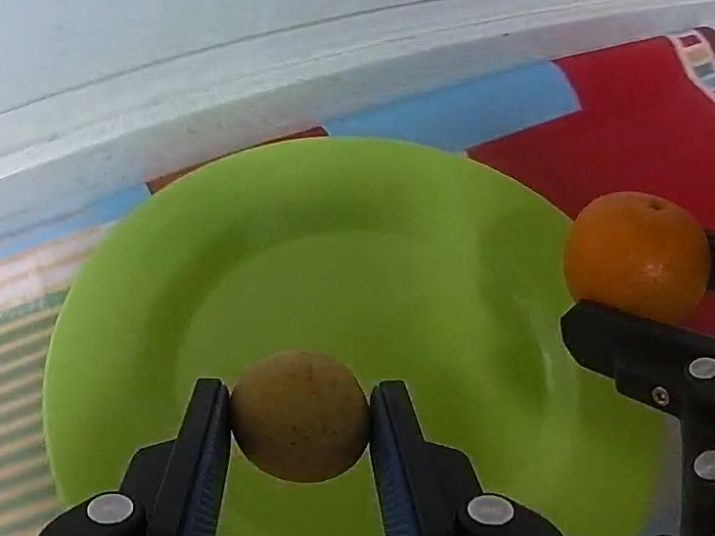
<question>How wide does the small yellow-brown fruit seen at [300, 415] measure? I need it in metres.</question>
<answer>Approximately 0.025m.</answer>
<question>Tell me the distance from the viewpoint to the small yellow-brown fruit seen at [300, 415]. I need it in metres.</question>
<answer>Depth: 0.103m.</answer>
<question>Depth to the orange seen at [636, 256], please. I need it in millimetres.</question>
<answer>The camera is 134mm from the orange seen at [636, 256].</answer>
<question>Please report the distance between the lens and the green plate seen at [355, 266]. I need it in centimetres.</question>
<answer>Roughly 23.7cm.</answer>
